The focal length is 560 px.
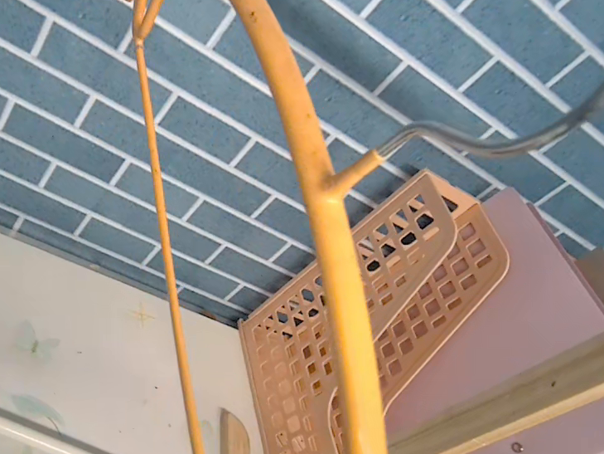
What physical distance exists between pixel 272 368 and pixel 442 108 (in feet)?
1.028

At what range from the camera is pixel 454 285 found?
630mm

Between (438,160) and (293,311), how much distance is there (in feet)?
0.710

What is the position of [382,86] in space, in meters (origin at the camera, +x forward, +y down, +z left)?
(0.558, -0.114, -0.060)

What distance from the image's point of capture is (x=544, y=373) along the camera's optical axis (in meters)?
0.364

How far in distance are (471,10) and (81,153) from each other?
346mm

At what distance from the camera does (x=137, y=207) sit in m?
0.582

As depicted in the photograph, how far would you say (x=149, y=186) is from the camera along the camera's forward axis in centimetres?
56.6

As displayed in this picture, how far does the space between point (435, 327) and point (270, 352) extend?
0.599 ft

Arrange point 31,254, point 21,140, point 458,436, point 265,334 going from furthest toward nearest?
point 265,334 > point 31,254 > point 21,140 > point 458,436

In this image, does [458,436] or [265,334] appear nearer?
[458,436]

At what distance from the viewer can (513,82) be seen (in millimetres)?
588

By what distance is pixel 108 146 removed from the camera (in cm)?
51.7

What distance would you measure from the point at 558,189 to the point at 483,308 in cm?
15.7

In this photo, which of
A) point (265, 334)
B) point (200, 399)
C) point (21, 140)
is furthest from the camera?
point (265, 334)

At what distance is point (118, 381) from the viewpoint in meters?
0.532

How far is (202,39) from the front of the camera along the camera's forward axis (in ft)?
1.543

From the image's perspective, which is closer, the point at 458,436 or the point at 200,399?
the point at 458,436

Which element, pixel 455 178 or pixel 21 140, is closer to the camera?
pixel 21 140

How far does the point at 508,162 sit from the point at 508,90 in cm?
8.3

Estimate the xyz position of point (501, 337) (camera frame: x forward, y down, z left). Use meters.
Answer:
(0.594, 0.098, -0.167)

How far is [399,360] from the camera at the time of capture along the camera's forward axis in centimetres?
63.1

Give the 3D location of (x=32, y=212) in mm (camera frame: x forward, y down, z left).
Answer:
(547, -16, 286)
